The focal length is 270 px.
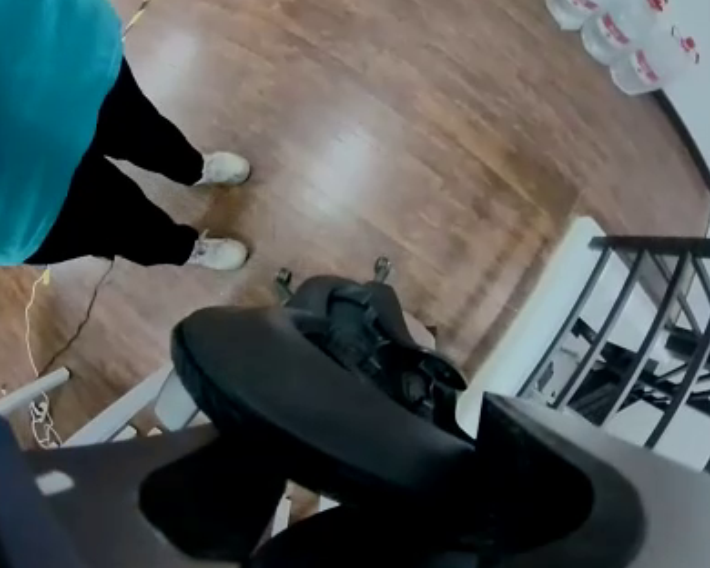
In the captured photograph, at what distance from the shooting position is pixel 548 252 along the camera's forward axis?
3.341 feet

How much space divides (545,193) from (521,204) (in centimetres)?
13.4

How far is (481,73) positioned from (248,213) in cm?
112.5

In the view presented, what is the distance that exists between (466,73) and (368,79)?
1.373 feet

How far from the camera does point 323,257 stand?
1.042 metres

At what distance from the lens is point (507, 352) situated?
1.034 meters

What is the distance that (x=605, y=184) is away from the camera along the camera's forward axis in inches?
37.84

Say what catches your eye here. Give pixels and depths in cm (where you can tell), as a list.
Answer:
- railing (679,332)
- office chair (334,414)
- floor (352,113): 95.5 cm

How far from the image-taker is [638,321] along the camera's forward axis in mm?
865

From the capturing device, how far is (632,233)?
39.04 inches

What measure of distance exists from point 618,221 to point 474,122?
0.876 meters

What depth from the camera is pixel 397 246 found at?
1030 millimetres

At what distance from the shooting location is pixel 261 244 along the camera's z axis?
3.408ft

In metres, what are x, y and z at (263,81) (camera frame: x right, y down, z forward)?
(-0.388, -0.806, 0.938)

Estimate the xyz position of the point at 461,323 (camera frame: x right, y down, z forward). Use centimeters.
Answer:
(42.9, 16.3, 107.1)
